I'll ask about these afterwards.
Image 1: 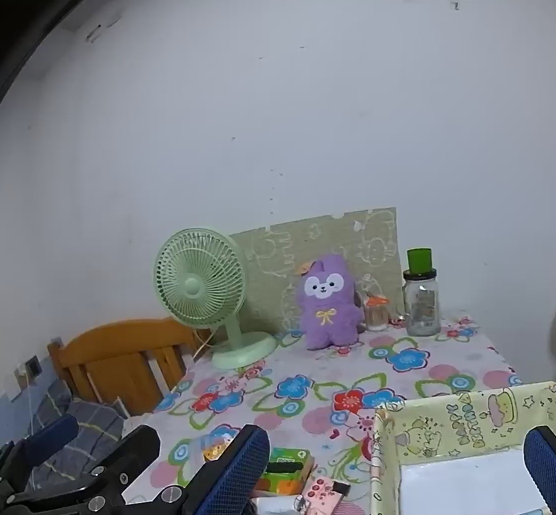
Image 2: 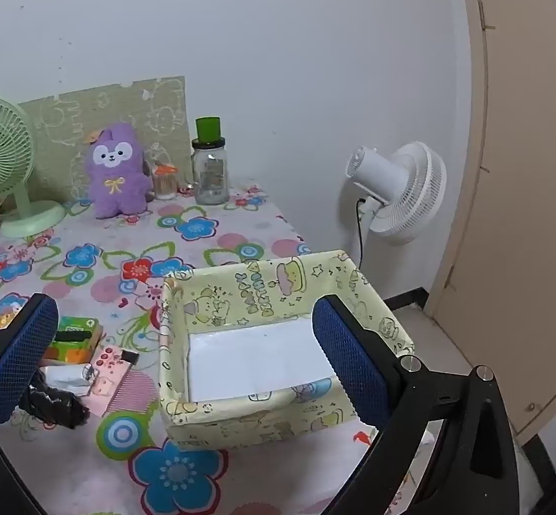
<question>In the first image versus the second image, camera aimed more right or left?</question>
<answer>left</answer>
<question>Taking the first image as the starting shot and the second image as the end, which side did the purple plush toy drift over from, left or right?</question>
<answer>right</answer>
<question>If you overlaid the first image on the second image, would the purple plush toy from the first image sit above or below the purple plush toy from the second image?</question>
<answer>below</answer>
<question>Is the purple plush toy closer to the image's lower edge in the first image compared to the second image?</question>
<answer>yes</answer>
